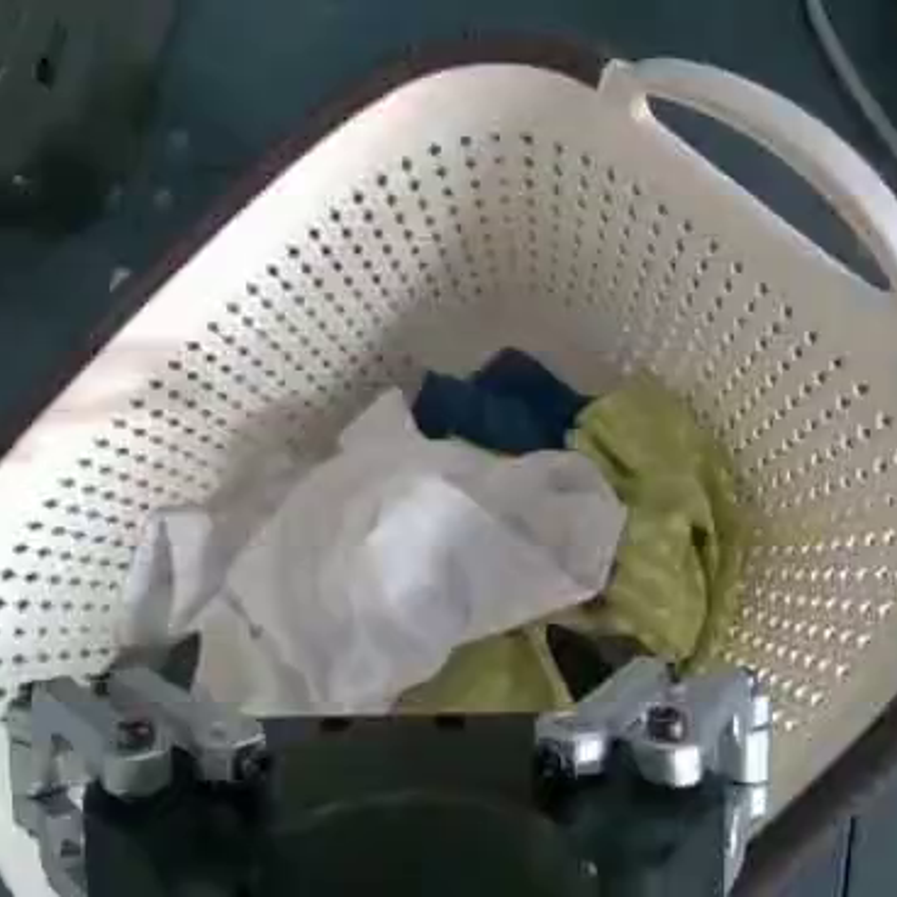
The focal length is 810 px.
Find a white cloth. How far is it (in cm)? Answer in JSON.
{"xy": [357, 564], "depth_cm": 37.4}
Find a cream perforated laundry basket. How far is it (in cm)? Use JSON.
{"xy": [498, 213], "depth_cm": 41.0}
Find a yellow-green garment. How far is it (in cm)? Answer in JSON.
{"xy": [666, 603], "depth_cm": 37.2}
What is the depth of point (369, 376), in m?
0.49
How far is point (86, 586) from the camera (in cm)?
42.4
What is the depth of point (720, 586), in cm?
40.5
